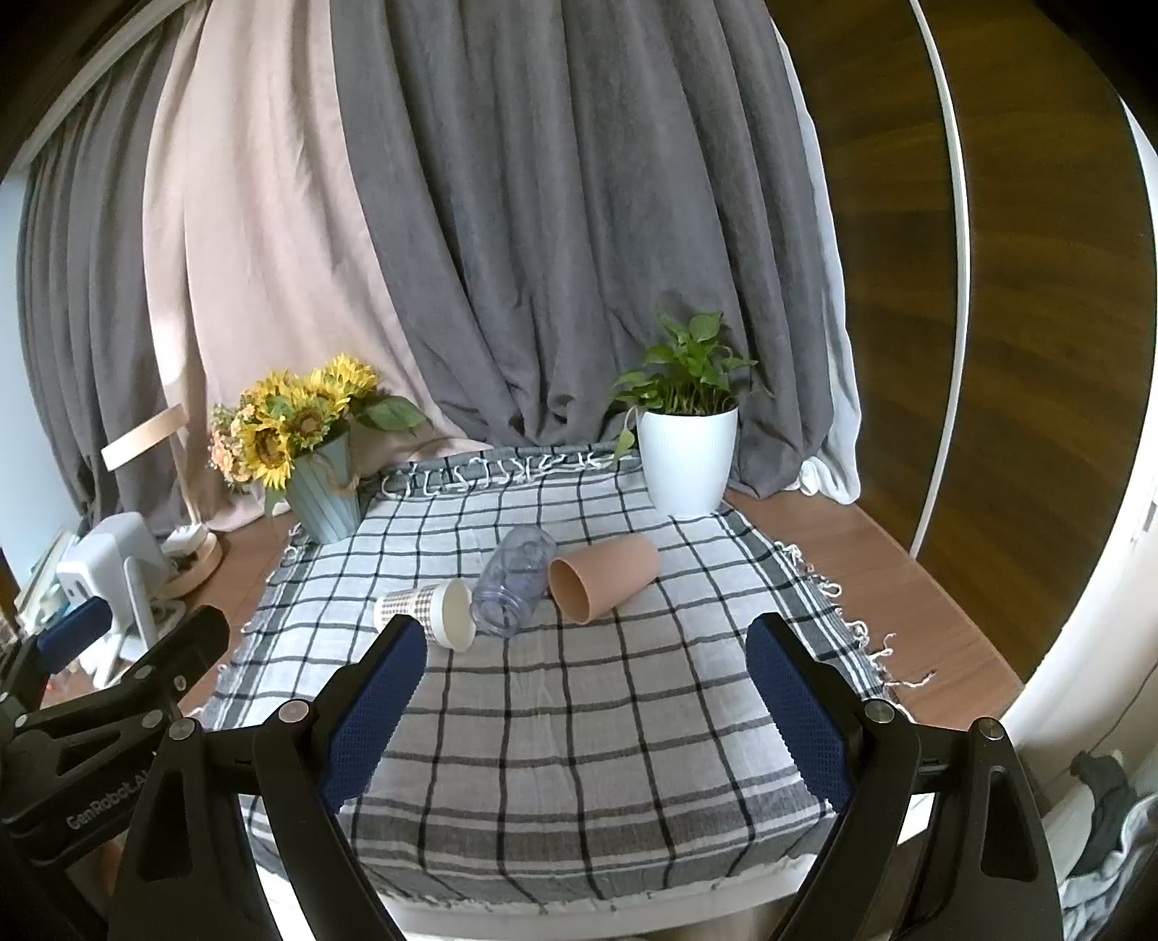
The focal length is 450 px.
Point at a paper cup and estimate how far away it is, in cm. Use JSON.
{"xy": [440, 606], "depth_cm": 40.2}
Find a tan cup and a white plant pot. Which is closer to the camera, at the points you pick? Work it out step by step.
Tan cup: at (593, 580), depth: about 42.8 cm
White plant pot: at (685, 452), depth: about 56.2 cm
Comparison: 42.8 < 56.2
Closer: tan cup
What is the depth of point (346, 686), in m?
0.077
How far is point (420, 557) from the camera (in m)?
0.585
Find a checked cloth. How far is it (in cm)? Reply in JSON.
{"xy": [609, 759], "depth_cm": 31.4}
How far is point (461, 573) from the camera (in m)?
0.550
